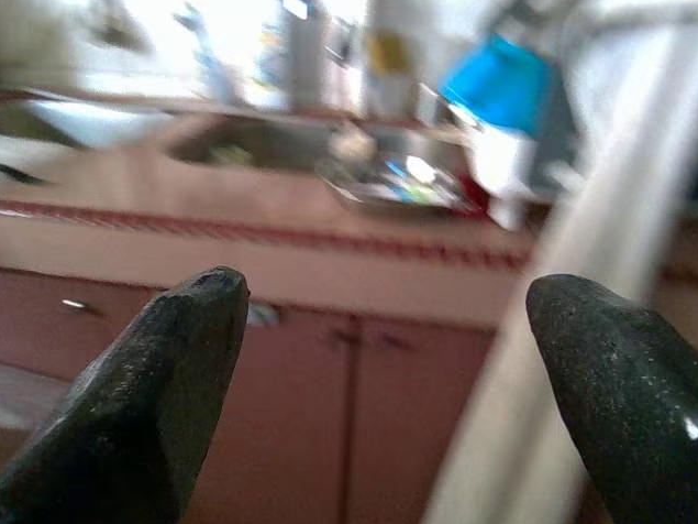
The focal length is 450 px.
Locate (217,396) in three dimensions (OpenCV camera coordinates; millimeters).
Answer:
(-24, 24, 80)

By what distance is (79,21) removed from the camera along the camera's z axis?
32.72 inches

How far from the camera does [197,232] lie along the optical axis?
406 millimetres

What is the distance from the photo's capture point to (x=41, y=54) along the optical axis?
869 mm

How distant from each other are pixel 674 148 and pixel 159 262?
423 mm

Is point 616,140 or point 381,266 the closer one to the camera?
point 616,140

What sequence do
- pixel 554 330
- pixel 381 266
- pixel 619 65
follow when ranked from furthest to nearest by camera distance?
pixel 381 266 > pixel 619 65 > pixel 554 330

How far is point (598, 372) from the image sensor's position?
0.235 feet

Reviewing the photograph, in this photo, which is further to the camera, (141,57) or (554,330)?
(141,57)

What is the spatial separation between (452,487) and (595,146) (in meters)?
0.354

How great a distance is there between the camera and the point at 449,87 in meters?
0.458

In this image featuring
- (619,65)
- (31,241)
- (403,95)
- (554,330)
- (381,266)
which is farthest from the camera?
(403,95)

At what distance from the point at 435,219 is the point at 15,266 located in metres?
0.433

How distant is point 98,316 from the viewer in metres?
0.524

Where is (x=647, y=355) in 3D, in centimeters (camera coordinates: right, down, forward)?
(4.3, 1.3, 6.4)

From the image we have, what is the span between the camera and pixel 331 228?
1.336 ft

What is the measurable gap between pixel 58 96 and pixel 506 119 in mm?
865

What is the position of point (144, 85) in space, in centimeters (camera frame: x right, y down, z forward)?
(-40.3, -34.8, 86.9)

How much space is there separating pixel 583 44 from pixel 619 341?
0.305m

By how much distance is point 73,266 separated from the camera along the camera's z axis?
0.449 meters

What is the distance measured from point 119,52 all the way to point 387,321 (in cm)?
78.1

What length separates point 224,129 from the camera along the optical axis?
2.510ft

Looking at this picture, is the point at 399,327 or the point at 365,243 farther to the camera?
the point at 399,327
